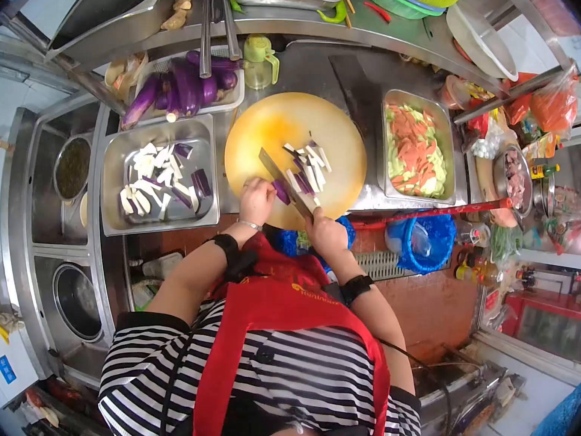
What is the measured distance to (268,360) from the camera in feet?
0.622

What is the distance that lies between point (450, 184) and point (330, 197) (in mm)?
378

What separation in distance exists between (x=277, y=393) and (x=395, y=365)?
0.212m

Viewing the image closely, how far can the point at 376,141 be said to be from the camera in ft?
2.022

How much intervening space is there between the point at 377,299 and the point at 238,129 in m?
0.505

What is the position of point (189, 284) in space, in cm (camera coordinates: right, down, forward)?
(-15.2, 10.1, 31.4)

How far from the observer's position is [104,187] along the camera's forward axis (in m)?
0.433

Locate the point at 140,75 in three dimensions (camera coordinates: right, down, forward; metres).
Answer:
(-0.436, -0.417, 0.470)

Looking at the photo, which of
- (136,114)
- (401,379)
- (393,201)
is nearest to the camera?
(401,379)

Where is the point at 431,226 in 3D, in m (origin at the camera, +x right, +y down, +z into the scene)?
(0.901, 0.052, 1.278)

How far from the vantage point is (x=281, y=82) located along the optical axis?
59.0 cm

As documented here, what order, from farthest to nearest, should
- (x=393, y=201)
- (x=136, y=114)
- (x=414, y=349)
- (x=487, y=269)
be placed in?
1. (x=414, y=349)
2. (x=487, y=269)
3. (x=393, y=201)
4. (x=136, y=114)

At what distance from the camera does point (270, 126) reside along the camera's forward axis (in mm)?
561

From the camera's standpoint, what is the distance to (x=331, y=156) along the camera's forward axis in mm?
575

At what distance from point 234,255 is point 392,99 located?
2.100ft

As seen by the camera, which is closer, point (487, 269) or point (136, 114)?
point (136, 114)

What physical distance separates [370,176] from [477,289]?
2042 millimetres

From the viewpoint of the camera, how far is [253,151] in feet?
1.807

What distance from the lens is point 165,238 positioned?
1356 millimetres

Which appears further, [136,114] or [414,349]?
[414,349]

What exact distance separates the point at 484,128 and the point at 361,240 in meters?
1.032

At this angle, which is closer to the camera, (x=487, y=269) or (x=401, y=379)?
(x=401, y=379)

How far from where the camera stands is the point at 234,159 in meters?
0.549
